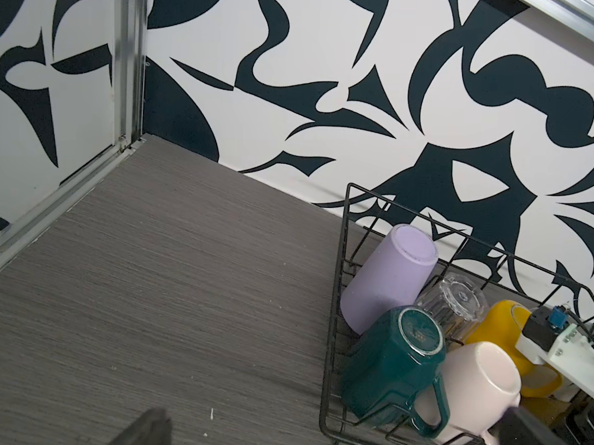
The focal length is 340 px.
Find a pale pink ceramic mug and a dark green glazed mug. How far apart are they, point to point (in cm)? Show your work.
Pale pink ceramic mug: at (482, 380), depth ≈ 32.7 cm
Dark green glazed mug: at (397, 355), depth ≈ 30.6 cm
Difference in the image plane ≈ 9.0 cm
Depth difference = 32.7 − 30.6 = 2.1 cm
Straight-line distance = √(difference in the image plane² + depth difference²) = √(9.0² + 2.1²) = 9.2 cm
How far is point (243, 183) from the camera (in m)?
0.594
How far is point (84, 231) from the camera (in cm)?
40.9
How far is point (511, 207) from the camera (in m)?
0.641
